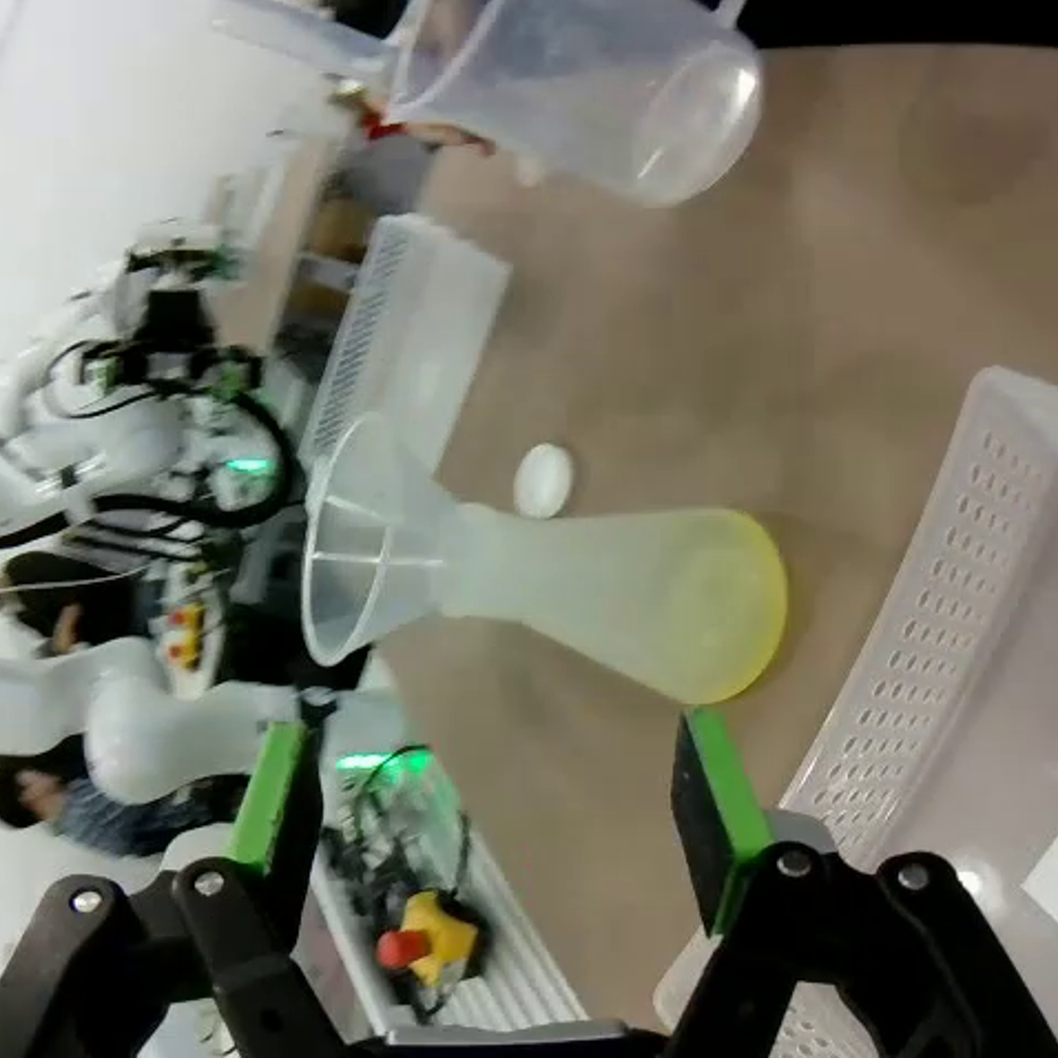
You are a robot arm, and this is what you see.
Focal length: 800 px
Width of the flask located at (572, 589) greater than 10 centimeters? (yes/no) No.
At what distance from the camera does the flask located at (572, 589) appear? 33.2 centimeters.
